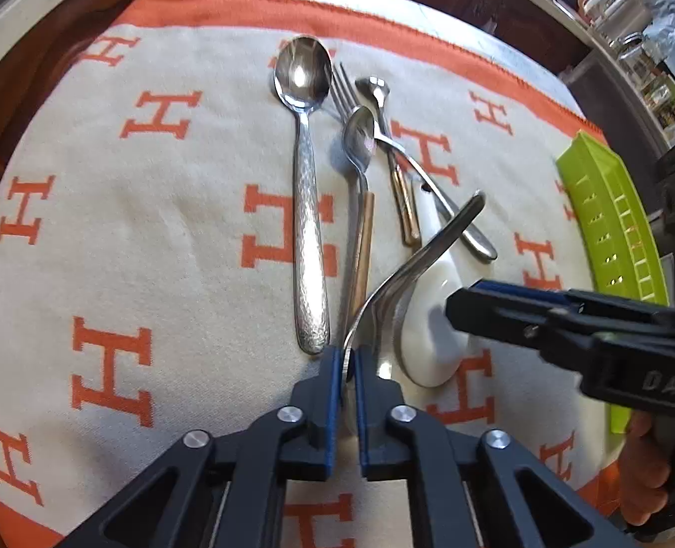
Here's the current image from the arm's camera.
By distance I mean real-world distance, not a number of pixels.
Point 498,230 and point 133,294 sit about 21.4cm from each other.
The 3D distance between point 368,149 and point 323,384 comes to 12.1cm.
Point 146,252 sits 12.5cm from the camera.
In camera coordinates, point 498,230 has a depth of 18.4cm.
